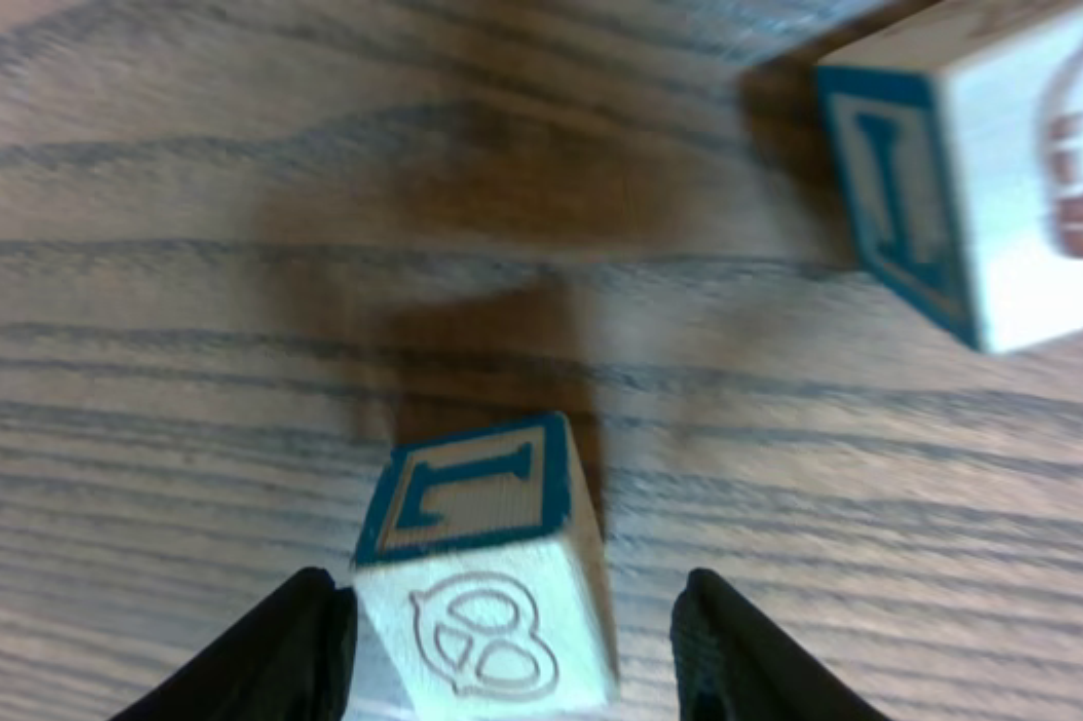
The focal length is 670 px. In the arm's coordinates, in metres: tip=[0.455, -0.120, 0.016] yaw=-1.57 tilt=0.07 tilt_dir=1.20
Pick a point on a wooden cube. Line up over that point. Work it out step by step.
Wooden cube: at (481, 582)
Going straight down, the gripper lands at: (484, 607)
Offset right in the image ≈ 0.000 m
Offset up in the image ≈ 0.011 m
Image right, in the arm's axes = (cos(yaw), sin(yaw)) = (cos(-1.57), sin(-1.57)) = (0.001, -1.000)
Image up, in the arm's axes = (-sin(yaw), cos(yaw)) = (1.000, 0.001)
Move = offset right × image right + offset up × image up = 0.000 × (0.001, -1.000) + 0.011 × (1.000, 0.001) = (0.011, 0.000) m
Target = tip + move = (0.455, -0.120) + (0.011, 0.000) = (0.466, -0.120) m
Distance to move = √(0.011² + 0.000²) = 0.011 m
Lined up before the move (within 0.02 m)? 0.011 < 0.02, so yes
